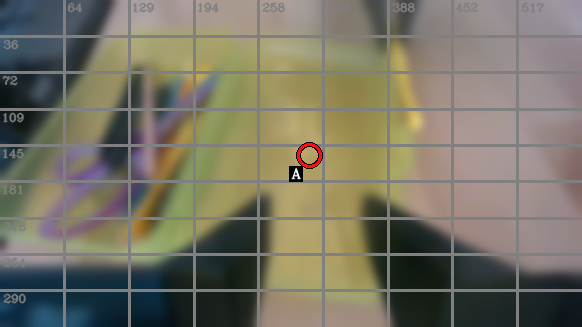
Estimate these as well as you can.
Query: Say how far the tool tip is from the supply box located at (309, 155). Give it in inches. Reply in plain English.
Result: My estimate: 5.4 inches.
